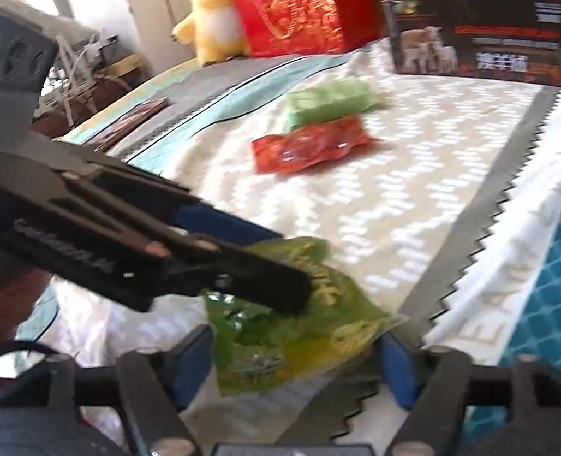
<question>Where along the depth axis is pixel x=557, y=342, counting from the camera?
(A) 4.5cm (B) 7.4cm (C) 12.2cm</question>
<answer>(C)</answer>
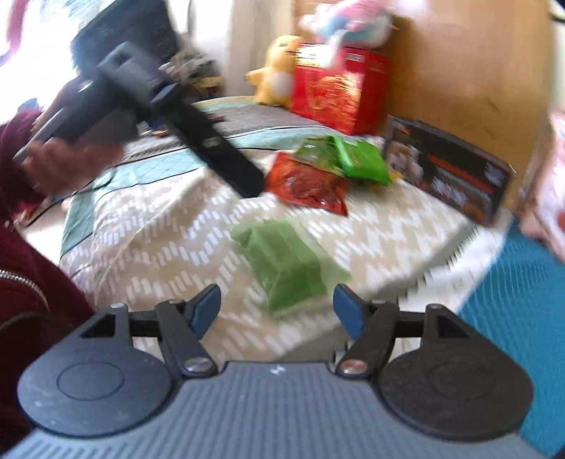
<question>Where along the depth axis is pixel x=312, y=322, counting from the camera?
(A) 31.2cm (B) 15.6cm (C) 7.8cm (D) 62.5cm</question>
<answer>(B)</answer>
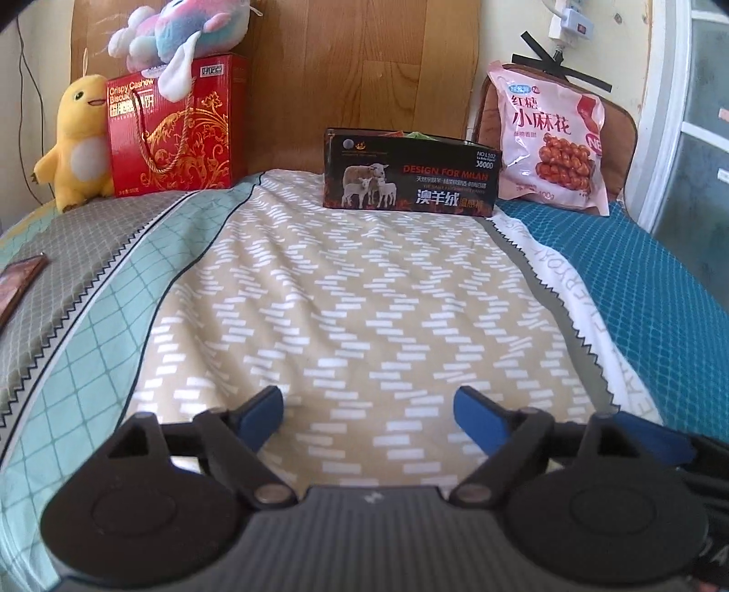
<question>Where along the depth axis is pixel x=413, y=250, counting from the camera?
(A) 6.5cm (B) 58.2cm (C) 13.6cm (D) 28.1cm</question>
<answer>(D)</answer>
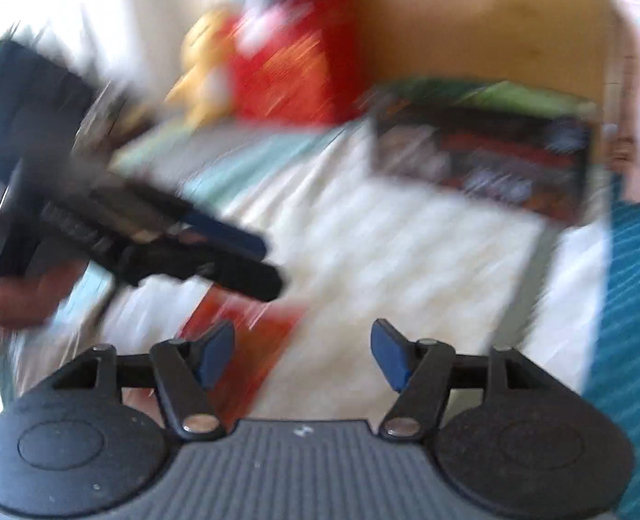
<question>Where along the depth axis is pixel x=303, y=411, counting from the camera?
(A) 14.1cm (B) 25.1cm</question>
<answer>(A)</answer>
